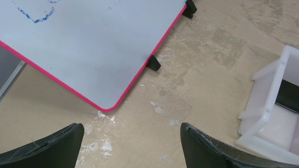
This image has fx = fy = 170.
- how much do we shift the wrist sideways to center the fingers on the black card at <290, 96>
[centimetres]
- 30.9 cm right.
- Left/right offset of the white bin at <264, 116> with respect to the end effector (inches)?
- 7.7 in right.
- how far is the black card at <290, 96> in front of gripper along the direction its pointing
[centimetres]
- 15.0 cm.
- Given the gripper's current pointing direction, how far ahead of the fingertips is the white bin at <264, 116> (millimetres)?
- 71 mm.
